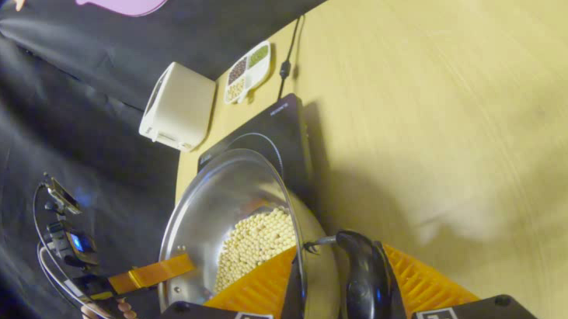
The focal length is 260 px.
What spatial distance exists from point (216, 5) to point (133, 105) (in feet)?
1.763

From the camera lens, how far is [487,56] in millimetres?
209

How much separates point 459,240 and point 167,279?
35.5 centimetres

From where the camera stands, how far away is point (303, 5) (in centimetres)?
50.7

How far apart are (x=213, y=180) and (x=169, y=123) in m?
0.387

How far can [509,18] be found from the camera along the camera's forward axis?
0.183 meters

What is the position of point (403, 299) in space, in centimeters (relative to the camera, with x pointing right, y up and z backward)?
(4.4, -6.5, -7.6)

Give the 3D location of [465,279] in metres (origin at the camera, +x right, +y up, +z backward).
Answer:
(0.171, -0.144, -0.173)

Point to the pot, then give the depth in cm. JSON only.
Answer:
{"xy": [224, 204], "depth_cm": 29.6}

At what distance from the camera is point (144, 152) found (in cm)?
84.1

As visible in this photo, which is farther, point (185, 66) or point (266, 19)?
point (185, 66)

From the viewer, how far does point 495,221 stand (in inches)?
6.66

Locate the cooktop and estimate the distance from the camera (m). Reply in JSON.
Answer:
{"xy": [271, 130], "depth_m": 0.370}

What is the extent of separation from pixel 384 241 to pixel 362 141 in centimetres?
15.0

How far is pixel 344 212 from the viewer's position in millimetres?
305

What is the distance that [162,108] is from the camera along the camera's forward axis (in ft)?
1.833

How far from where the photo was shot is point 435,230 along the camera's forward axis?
0.214 meters

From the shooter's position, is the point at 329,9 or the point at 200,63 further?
the point at 200,63

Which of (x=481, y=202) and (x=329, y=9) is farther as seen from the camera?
(x=329, y=9)
